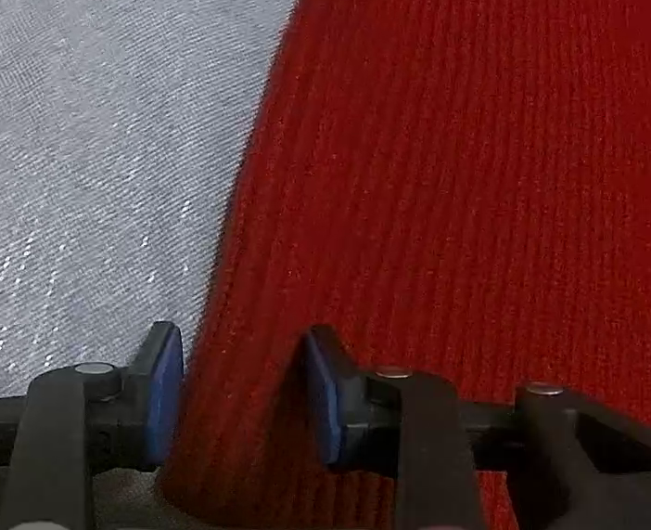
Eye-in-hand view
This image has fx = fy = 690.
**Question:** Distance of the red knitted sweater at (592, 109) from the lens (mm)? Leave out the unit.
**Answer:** 200

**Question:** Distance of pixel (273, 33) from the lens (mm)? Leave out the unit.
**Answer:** 189

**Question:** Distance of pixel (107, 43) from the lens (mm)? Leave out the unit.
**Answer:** 171

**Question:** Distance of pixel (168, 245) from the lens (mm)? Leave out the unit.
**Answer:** 165

